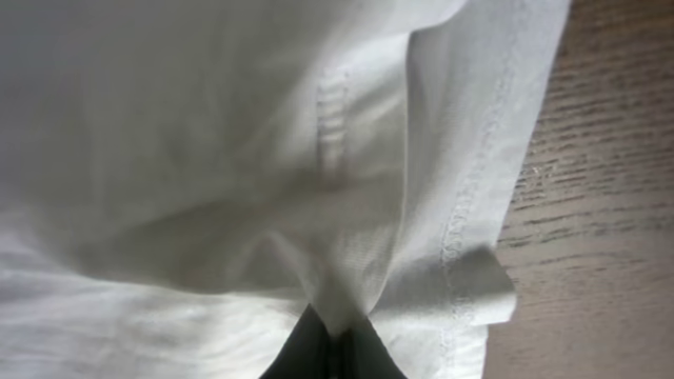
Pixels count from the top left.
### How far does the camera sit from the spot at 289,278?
0.112 metres

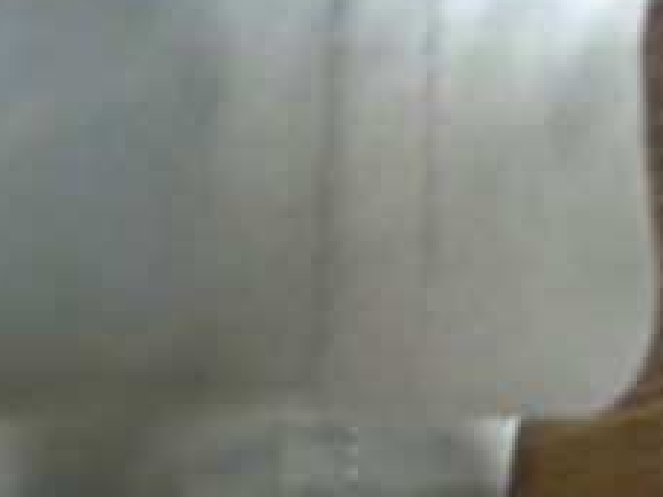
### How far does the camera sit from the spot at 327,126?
0.072 metres

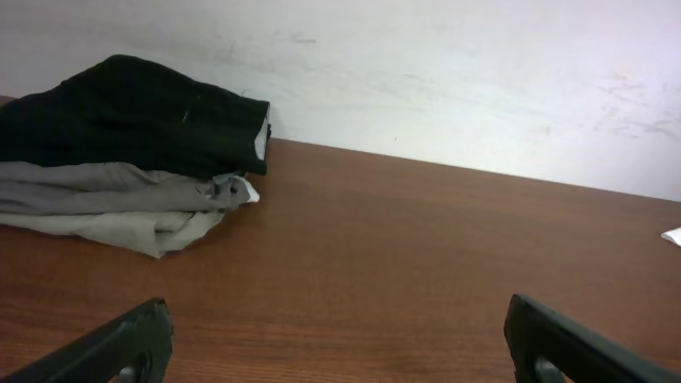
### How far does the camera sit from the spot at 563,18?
0.525 metres

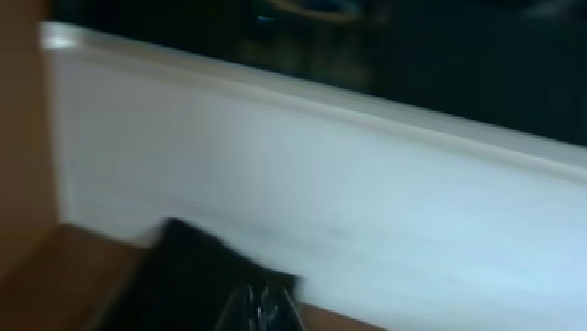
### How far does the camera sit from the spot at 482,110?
0.736 metres

